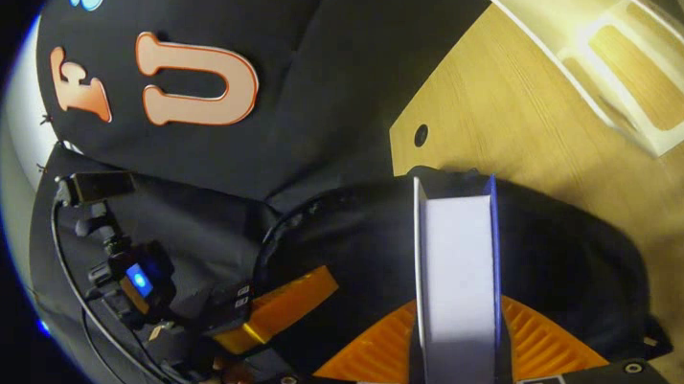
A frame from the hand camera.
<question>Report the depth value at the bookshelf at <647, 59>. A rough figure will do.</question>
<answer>Its depth is about 17 cm.</answer>
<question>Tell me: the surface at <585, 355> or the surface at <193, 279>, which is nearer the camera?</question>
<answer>That would be the surface at <585, 355>.</answer>
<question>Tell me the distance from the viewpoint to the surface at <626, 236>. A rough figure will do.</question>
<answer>20 cm, roughly.</answer>
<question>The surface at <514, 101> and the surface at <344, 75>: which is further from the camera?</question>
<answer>the surface at <344, 75></answer>
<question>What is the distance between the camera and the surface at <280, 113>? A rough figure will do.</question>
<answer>Approximately 72 cm.</answer>
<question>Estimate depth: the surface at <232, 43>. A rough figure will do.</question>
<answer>Depth: 50 cm.</answer>
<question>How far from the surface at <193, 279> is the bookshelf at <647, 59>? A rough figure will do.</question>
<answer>I get 123 cm.</answer>
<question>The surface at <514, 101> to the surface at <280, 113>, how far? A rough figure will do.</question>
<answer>I'd say 53 cm.</answer>
